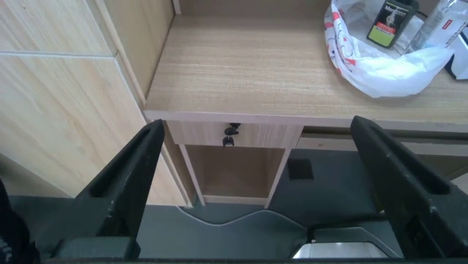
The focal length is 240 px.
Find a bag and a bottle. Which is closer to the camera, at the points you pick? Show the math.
Bag: pixel (387, 74), depth ≈ 42.9 cm
Bottle: pixel (398, 10), depth ≈ 49.9 cm
Depths: 42.9 < 49.9
Closer: bag
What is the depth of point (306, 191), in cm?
112.4
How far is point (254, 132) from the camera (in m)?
0.525
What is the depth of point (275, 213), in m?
1.067
